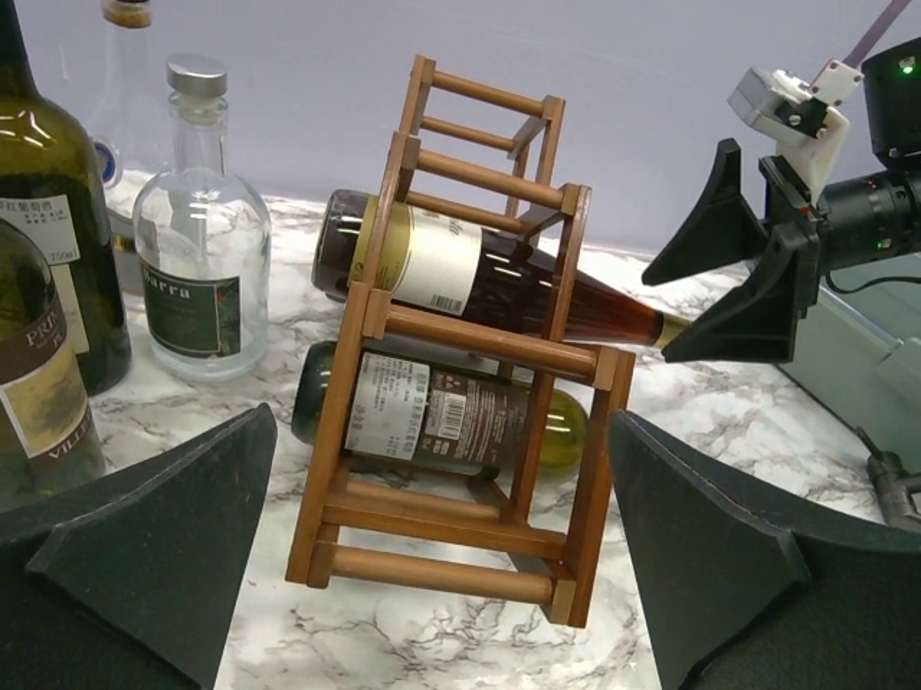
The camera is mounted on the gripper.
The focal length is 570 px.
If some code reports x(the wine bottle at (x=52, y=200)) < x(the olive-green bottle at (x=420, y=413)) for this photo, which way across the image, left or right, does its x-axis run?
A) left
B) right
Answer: B
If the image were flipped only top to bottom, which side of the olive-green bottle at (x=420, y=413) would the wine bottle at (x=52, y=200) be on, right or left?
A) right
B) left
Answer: B
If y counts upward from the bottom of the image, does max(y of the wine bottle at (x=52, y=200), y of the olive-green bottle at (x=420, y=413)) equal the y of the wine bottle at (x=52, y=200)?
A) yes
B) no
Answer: A
